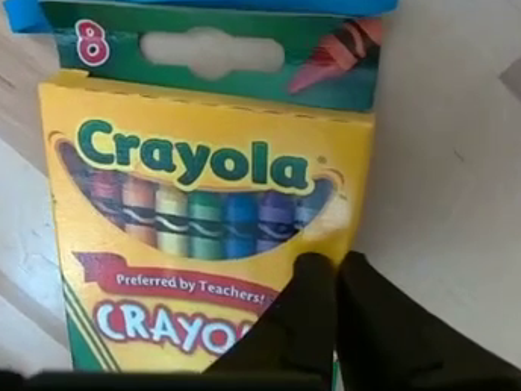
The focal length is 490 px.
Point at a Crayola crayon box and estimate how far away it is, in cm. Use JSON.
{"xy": [209, 170], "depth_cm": 9.1}
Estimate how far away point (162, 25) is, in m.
0.087
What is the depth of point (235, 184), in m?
0.091
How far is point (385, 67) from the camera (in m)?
0.086
